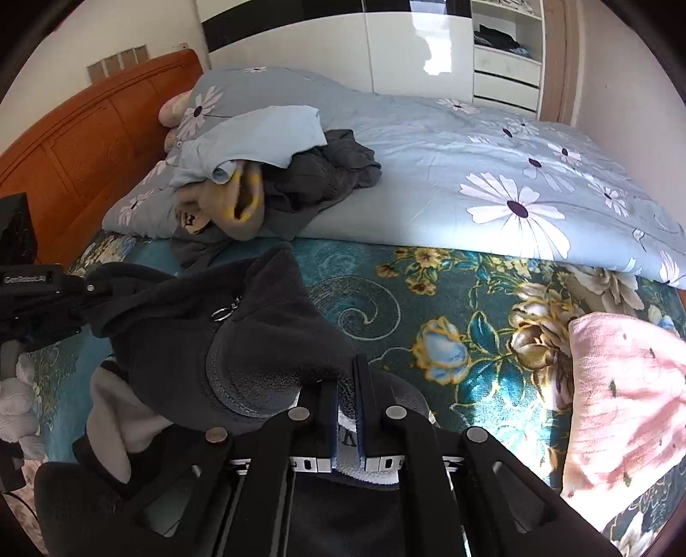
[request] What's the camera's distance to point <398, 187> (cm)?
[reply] Around 39 cm
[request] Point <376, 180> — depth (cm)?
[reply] Around 40 cm
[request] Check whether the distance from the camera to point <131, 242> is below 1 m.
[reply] Yes
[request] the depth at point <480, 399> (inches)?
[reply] Around 8 in
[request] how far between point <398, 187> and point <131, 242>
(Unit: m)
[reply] Around 0.71 m
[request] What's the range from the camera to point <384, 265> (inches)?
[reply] Around 13 in
